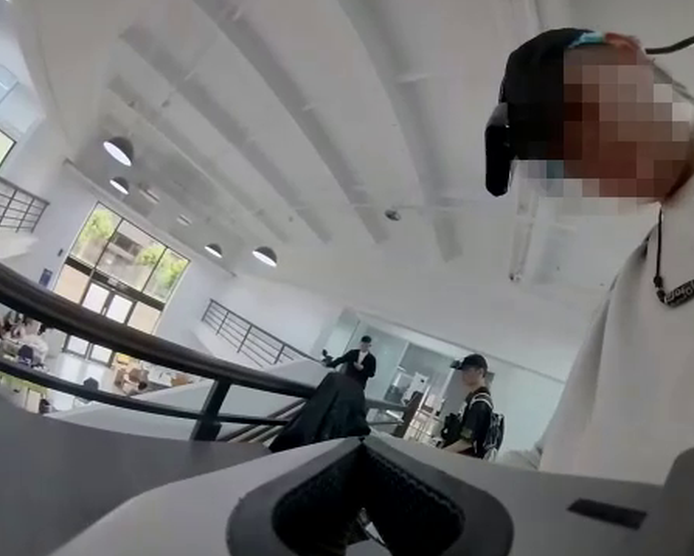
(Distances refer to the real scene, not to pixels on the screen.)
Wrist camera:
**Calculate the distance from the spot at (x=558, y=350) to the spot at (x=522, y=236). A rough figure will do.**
5ft

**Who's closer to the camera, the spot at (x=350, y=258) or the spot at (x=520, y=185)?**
the spot at (x=520, y=185)

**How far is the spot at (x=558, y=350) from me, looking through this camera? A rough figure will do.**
7ft

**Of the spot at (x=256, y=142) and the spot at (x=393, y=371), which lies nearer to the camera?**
the spot at (x=256, y=142)

